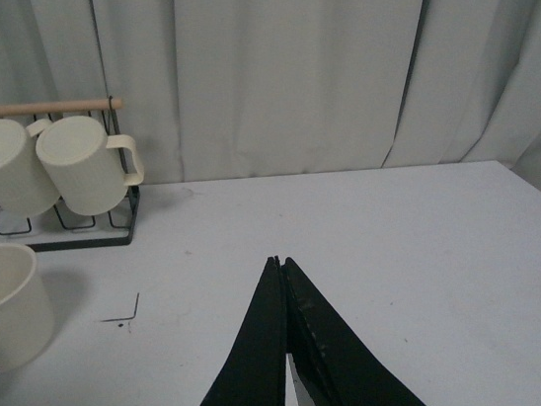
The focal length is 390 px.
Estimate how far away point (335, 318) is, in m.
0.07
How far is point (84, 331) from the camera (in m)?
0.40
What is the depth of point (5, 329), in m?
0.33
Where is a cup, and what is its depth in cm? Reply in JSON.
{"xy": [77, 154], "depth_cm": 41.8}
